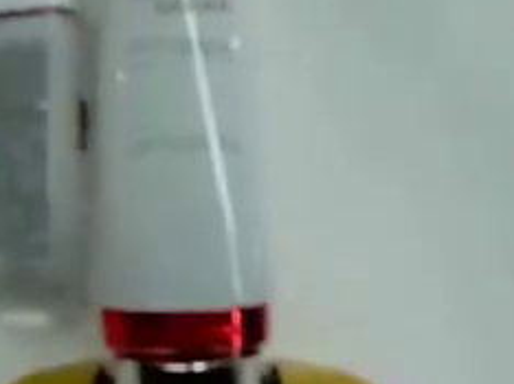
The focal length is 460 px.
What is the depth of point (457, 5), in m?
0.14
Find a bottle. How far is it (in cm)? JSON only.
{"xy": [181, 242], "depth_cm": 9.3}
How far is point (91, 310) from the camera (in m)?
0.11
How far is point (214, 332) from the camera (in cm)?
9.2
